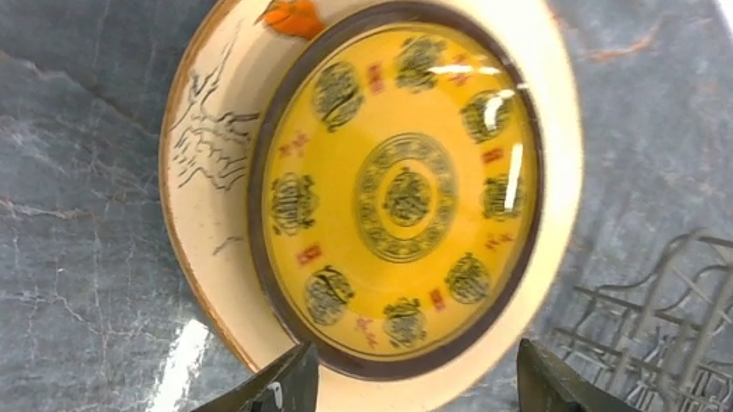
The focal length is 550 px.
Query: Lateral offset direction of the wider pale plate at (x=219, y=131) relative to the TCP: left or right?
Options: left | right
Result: left
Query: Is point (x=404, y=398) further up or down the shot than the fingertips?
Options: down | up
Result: down
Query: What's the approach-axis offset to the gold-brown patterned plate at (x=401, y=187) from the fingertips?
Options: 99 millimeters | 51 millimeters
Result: 99 millimeters
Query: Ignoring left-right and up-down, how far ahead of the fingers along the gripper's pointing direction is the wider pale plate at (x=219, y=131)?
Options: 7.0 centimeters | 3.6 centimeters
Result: 7.0 centimeters
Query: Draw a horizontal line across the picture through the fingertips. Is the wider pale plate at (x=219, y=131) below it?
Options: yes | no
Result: no
